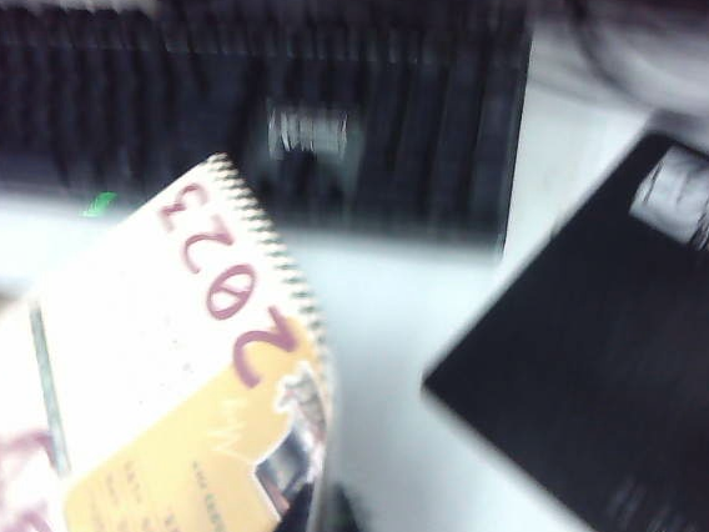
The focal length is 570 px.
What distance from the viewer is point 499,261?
0.303 meters

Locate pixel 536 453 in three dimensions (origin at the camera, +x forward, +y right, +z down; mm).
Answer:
(258, 83, 86)

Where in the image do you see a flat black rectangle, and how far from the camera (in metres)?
[616, 382], 0.266 metres

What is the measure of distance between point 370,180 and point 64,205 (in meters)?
0.200

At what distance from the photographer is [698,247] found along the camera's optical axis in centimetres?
28.8

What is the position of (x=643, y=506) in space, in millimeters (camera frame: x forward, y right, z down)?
(242, 125, 104)

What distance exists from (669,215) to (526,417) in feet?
0.443

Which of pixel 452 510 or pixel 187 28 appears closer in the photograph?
pixel 452 510

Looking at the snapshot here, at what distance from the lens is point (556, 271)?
0.968ft

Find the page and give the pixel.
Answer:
[180,382]

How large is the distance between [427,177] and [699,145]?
0.162 meters

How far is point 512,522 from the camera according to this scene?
0.248 meters

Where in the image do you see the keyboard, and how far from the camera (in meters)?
(256, 108), 0.321 meters

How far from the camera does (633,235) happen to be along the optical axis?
0.297 meters

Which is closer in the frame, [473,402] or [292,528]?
[292,528]

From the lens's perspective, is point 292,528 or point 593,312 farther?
point 593,312

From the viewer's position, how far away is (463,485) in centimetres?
25.7

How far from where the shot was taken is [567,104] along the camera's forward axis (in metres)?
0.341

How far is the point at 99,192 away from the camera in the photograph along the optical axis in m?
0.327

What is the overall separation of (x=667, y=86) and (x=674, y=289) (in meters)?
0.131
